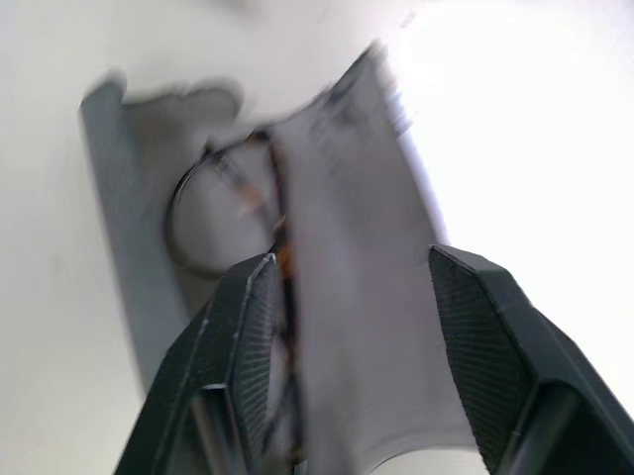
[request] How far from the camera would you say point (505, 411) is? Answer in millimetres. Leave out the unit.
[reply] 64
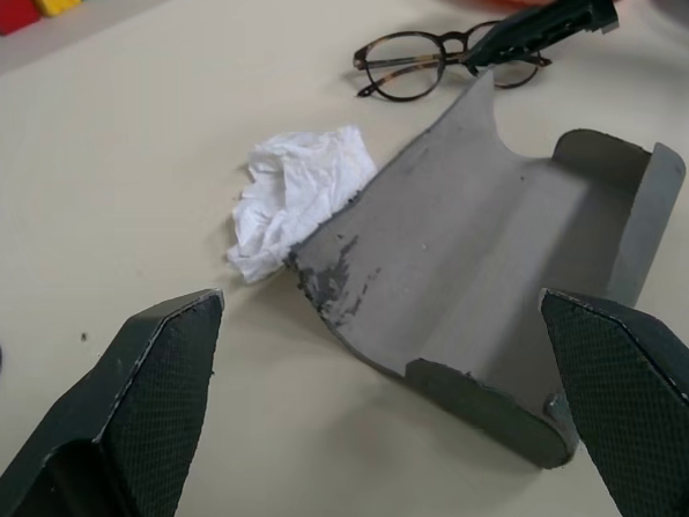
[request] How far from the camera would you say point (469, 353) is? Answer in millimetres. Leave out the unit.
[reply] 178
